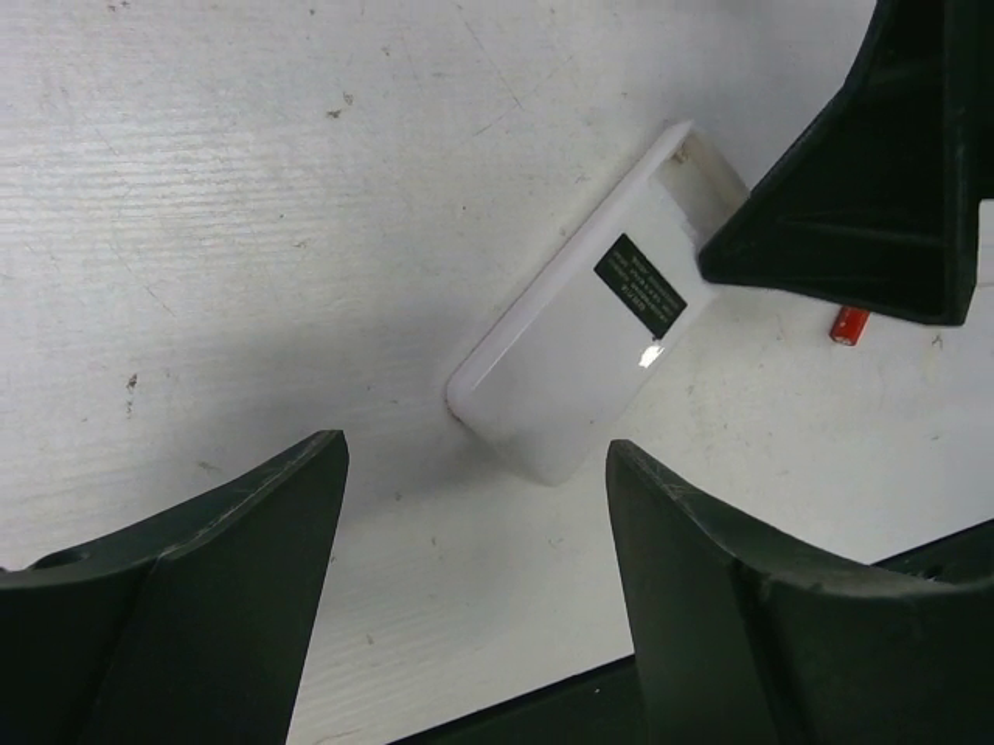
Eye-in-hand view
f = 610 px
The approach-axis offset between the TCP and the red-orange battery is 4.2 inches.
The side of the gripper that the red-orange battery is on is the right.
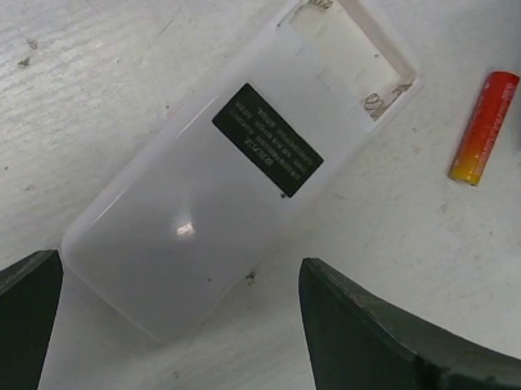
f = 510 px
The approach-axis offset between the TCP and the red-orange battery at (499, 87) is 2.9 inches.
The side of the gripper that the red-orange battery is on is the right.
